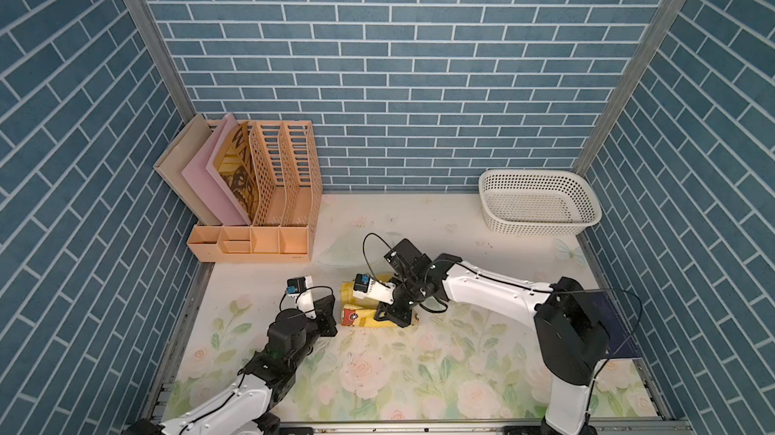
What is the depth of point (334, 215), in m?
1.17
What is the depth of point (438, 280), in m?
0.63
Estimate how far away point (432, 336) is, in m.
0.91
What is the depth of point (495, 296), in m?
0.56
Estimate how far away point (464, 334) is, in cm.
91.3
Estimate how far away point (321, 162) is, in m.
1.17
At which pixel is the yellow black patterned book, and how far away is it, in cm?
(235, 162), 100.6 cm
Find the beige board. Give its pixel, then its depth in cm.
(171, 166), 88.3 cm
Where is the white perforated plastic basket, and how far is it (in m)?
(515, 203), 1.200 m
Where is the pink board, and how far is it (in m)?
(200, 171), 0.922 m
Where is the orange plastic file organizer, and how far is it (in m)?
(286, 225), 1.083 m
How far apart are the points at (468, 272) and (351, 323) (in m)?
0.36
